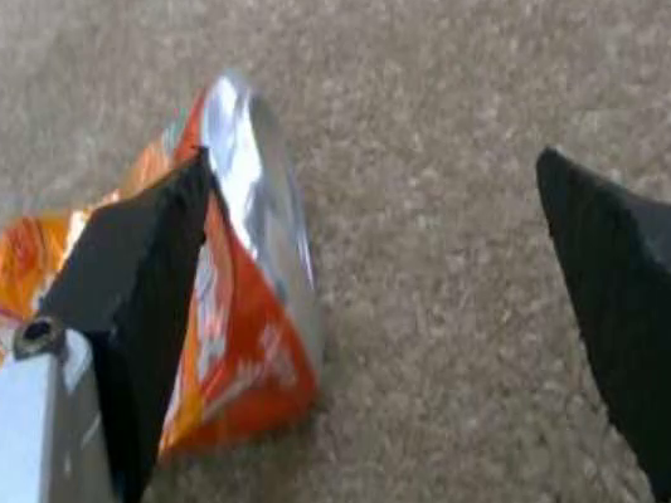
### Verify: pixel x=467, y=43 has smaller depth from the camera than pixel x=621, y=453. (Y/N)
N

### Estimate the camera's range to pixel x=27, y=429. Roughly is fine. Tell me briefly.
Depth: 7 centimeters.

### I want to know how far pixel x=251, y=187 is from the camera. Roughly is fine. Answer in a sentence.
It's about 14 centimeters away.

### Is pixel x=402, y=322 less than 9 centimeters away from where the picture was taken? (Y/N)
N

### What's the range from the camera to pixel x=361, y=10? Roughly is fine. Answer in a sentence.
Its depth is about 22 centimeters.

